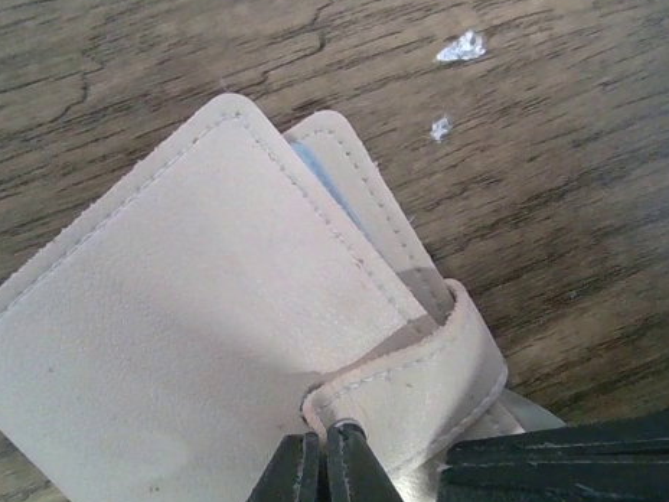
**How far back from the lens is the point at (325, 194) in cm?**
10.1 cm

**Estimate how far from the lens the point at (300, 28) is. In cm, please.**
10.8 cm

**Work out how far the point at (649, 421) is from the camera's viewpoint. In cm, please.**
9.2 cm

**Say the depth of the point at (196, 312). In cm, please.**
9.7 cm

